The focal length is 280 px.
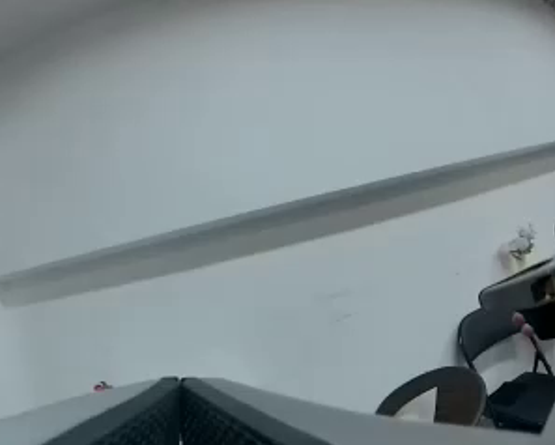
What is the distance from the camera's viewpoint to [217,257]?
1281 mm

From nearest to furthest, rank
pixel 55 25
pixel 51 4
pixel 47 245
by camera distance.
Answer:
pixel 47 245 < pixel 51 4 < pixel 55 25

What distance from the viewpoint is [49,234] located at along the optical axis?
39.74 inches

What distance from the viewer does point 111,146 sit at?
1.177m

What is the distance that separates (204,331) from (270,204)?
63.1 cm

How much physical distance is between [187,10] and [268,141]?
43.68 inches

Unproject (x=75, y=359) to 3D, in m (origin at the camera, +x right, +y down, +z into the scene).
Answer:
(-0.928, 0.676, 1.016)

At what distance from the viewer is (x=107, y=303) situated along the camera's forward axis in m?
1.126

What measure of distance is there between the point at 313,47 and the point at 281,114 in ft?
1.733

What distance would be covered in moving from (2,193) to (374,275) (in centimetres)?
196.1

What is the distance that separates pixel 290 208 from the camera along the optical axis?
1.339 meters

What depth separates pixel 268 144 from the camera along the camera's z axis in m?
1.286

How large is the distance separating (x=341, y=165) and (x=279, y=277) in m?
0.572

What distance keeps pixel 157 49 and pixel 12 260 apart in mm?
1417

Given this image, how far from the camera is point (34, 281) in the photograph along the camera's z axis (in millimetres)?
1077

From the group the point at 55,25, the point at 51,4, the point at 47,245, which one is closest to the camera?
the point at 47,245

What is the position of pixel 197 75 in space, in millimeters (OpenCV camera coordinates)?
(-377, -778, 1357)

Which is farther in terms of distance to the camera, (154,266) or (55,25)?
(55,25)

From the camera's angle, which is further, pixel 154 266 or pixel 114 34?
pixel 114 34

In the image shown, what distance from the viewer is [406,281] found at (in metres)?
1.397

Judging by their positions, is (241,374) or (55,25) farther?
(55,25)

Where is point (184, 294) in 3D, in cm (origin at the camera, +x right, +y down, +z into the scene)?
(-41.3, 33.1, 120.7)

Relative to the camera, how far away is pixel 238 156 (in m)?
1.250
